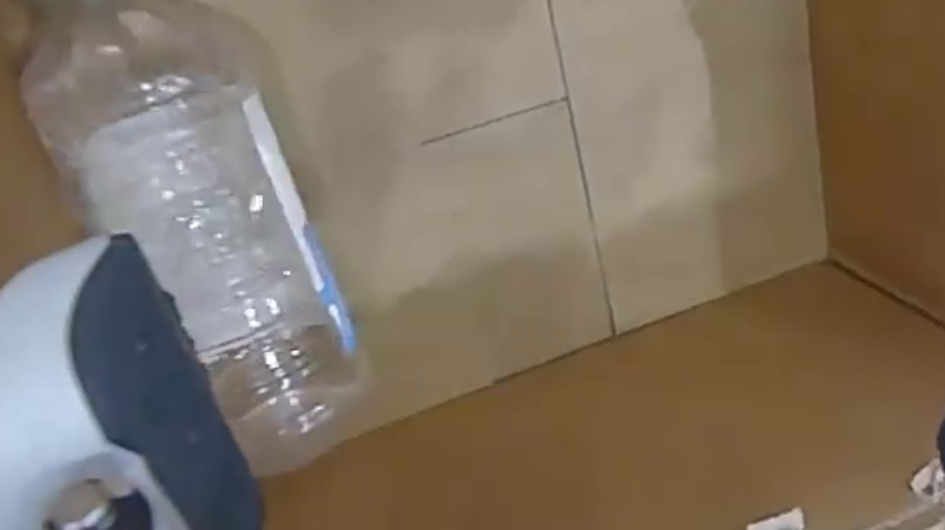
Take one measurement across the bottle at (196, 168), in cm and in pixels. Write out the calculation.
Physical size ≈ 6.1 cm
Edge pixels: (82, 212), (277, 139)
Size in the image = √((277 − 82)² + (212 − 139)²) = 208 px
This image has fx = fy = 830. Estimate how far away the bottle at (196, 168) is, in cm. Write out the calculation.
Distance = focal length × physical size ÷ size in the image = 830 × 6.1 ÷ 208 = 24.3 cm
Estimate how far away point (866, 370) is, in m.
0.308
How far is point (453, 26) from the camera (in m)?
0.302
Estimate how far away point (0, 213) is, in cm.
20.6
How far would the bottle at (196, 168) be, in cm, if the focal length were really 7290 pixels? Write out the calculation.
Distance = focal length × physical size ÷ size in the image = 7290 × 6.1 ÷ 208 = 213.8 cm
